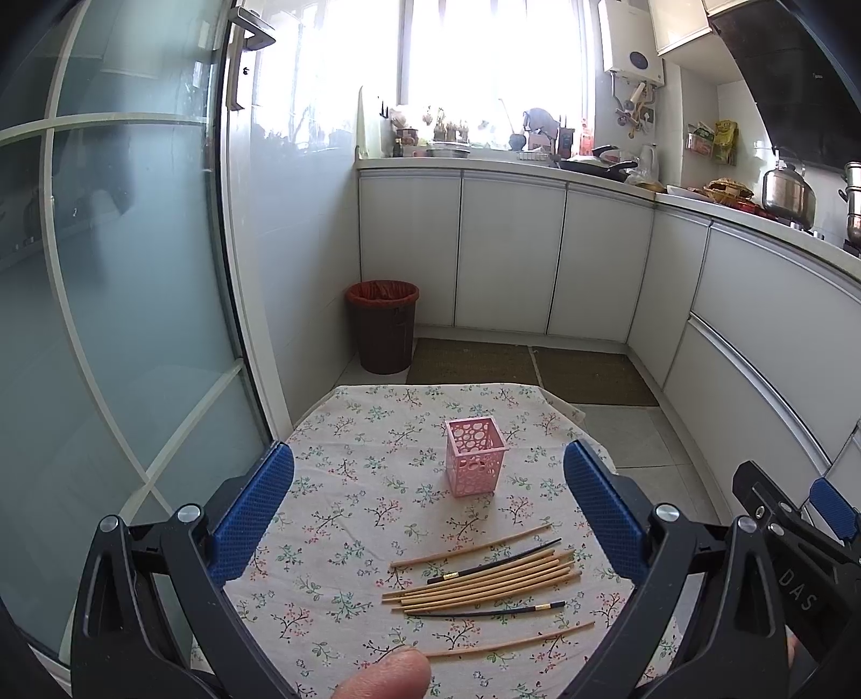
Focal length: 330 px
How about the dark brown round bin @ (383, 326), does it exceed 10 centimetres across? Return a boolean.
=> True
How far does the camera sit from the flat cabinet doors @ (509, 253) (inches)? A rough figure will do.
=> Approximately 48 inches
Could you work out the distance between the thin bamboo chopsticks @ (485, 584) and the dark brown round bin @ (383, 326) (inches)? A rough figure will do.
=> Approximately 36 inches
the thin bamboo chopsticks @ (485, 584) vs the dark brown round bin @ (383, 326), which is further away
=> The dark brown round bin
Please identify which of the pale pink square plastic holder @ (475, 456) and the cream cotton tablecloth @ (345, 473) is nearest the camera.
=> The pale pink square plastic holder
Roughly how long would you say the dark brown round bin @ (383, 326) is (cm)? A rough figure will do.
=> Approximately 37 centimetres
